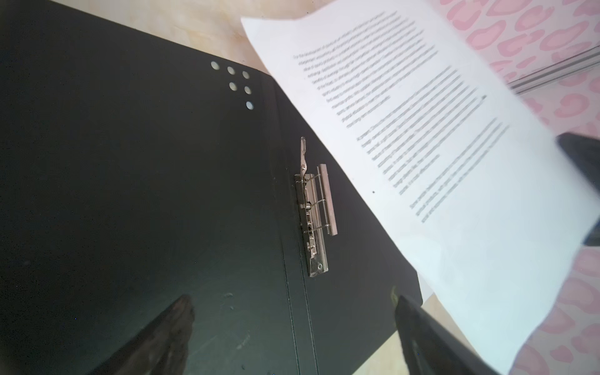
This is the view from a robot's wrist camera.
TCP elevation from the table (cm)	8.5
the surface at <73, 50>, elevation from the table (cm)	0.0
